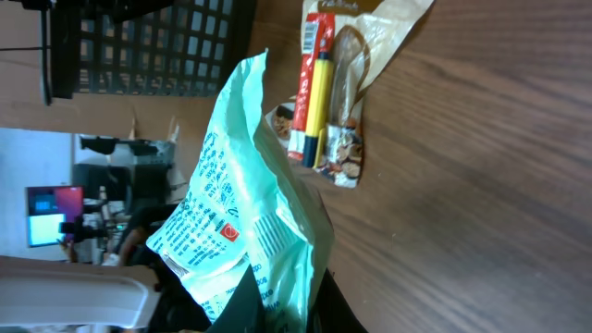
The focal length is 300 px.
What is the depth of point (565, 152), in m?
0.185
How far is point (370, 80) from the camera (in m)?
0.304
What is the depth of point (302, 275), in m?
0.075
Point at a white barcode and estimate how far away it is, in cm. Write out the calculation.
Location: (311, 26)
Edges: (309, 52), (311, 22)
Size in the image = √((311 − 309)² + (52 − 22)²) = 30 px
Real size ≈ 3.0 cm
Distance = focal length × real size / size in the image = 300 × 3.0 / 30 = 30.0 cm
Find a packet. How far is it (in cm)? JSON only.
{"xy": [356, 29], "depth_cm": 27.9}
